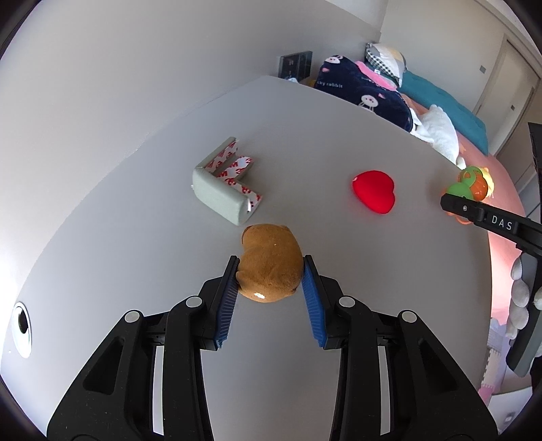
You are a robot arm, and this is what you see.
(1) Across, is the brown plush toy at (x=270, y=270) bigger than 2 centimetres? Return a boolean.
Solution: True
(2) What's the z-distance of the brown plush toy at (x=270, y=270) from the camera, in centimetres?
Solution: 9.6 centimetres
